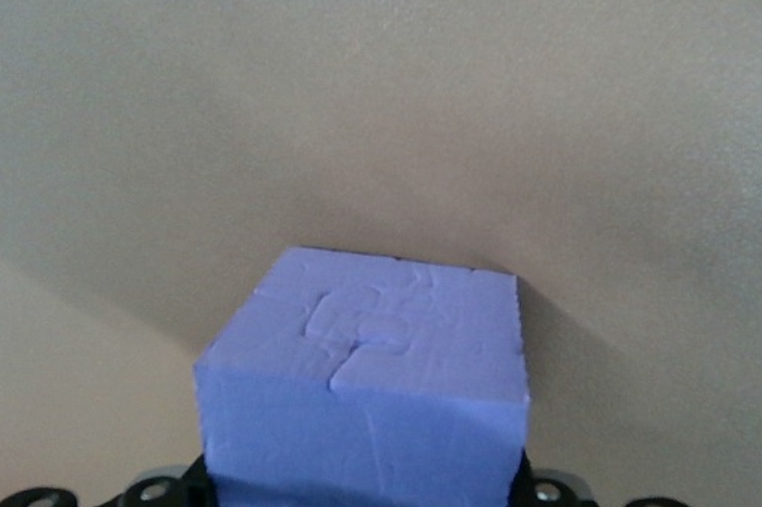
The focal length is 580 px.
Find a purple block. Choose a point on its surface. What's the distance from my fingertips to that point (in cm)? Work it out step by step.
Where the fingertips would meet: pixel (374, 452), depth ≈ 16.4 cm
Purple block: pixel (364, 392), depth ≈ 10.3 cm
Forward = object depth - fingertip depth = 10.3 - 16.4 = -6.1 cm
Right of the fingertips ≈ 0.2 cm
Down from the fingertips ≈ -3.4 cm
Total distance = sqrt(forward^2 + right^2 + down^2) = sqrt((-6.1)^2 + 0.2^2 + (-3.4)^2) = 7.0 cm
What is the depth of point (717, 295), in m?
0.14
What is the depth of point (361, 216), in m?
0.16
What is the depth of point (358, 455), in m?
0.11
